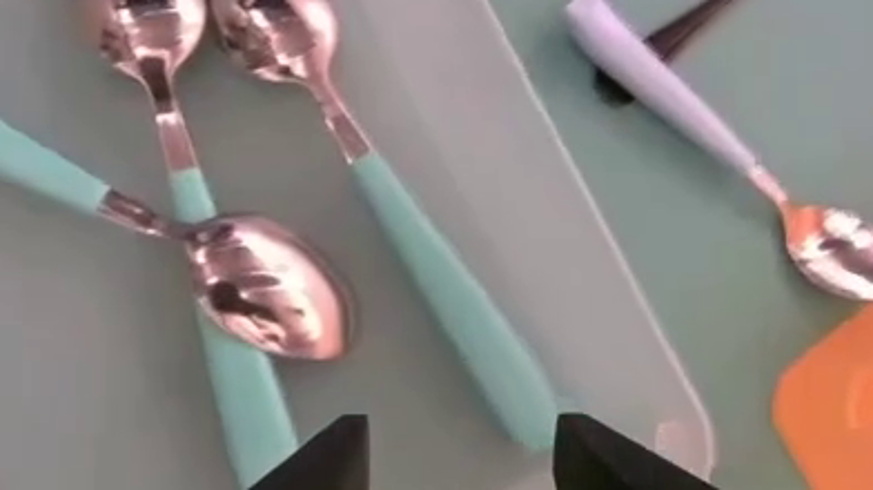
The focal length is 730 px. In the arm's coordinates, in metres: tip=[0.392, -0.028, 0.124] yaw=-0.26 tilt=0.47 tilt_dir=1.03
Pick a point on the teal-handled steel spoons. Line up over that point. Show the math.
Teal-handled steel spoons: pixel (272, 290)
Going straight down, the gripper lands at: (394, 429)
Gap right in the picture ~ -0.039 m
Gap up in the picture ~ 0.041 m
Picture right, in the arm's axes = (cos(yaw), sin(yaw)) = (cos(-0.26), sin(-0.26)) = (0.966, -0.257)
Picture up, in the arm's axes = (-sin(yaw), cos(yaw)) = (0.257, 0.966)
Move = gap right * picture right + gap up * picture up = -0.039 * (0.966, -0.257) + 0.041 * (0.257, 0.966) = (-0.027, 0.050) m
Target = tip + move = (0.392, -0.028) + (-0.027, 0.050) = (0.365, 0.022) m
Distance to move = sqrt((-0.027)**2 + 0.050**2) = 0.057 m
Lined up before moving (within 0.02 m)? 0.057 >= 0.02, so no
